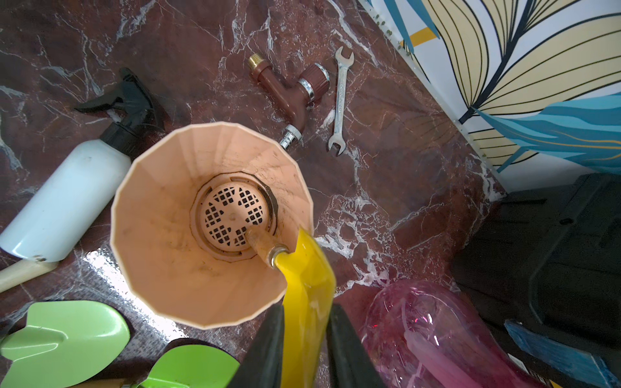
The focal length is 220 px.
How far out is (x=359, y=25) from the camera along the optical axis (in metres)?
0.336

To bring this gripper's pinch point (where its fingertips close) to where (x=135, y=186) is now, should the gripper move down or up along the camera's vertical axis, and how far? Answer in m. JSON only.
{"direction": "up", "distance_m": 0.054}

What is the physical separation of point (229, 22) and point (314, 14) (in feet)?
0.404

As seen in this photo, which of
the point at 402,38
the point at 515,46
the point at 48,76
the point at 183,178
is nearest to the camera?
the point at 183,178

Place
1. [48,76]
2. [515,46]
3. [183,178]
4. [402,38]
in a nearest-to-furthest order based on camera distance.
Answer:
[183,178] < [48,76] < [515,46] < [402,38]

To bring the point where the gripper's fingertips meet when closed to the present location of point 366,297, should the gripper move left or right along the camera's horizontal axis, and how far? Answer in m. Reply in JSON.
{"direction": "right", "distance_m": 0.086}

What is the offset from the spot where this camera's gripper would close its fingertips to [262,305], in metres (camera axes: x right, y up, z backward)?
(-0.032, -0.028, -0.066)

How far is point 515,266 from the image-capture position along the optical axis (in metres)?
0.253

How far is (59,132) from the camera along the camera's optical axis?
242 millimetres

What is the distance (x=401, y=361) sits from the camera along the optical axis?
24.5 cm

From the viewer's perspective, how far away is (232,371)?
0.258 m

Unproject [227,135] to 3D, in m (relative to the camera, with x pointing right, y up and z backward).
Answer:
(-0.064, 0.043, -0.180)

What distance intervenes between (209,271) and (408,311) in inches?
9.00

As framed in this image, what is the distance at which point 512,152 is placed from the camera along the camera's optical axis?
36.0 cm

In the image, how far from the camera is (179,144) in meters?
0.167

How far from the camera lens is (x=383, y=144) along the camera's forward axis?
33.0 cm

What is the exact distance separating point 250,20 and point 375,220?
1.032 feet

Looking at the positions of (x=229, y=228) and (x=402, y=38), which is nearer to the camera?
(x=229, y=228)

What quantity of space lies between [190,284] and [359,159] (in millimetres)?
250

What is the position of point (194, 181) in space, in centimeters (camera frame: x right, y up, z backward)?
(-12.2, 0.9, -24.0)

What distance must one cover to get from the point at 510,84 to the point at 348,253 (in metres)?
0.315

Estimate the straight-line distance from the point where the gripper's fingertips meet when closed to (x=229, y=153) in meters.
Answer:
0.171

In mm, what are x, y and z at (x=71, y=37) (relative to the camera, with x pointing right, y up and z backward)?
(-270, 166, -251)

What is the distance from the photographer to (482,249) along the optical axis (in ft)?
1.022

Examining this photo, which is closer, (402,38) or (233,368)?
(233,368)

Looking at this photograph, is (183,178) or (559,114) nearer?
(183,178)

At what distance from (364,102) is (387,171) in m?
0.103
